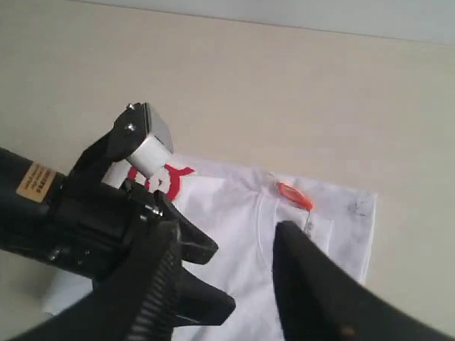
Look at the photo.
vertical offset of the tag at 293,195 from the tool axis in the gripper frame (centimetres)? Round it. 15 centimetres down
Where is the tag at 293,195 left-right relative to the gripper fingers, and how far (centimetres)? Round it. 9 centimetres to the right
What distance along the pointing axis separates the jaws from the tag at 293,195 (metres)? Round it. 0.32 metres
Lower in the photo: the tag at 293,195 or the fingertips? the fingertips
